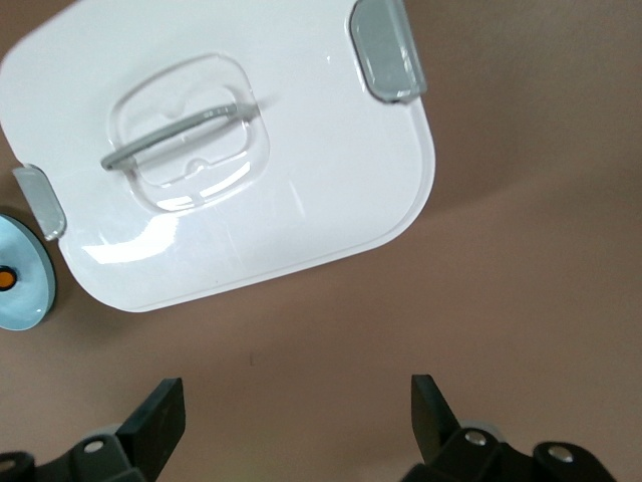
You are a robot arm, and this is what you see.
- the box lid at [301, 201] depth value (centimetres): 27.5
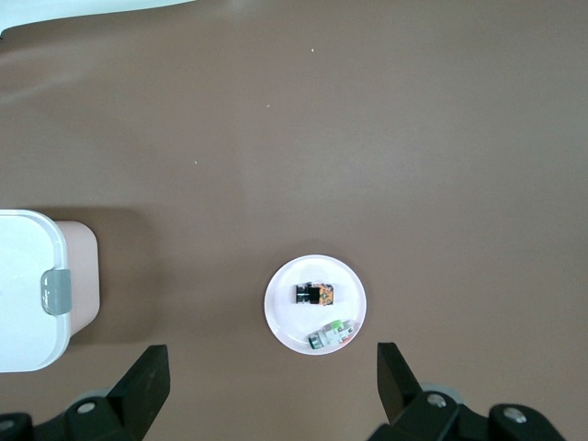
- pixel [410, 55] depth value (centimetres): 64.1
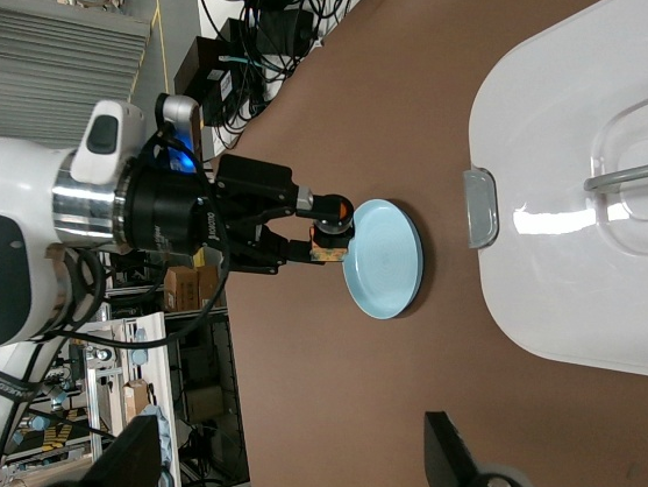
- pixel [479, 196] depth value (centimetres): 36.5
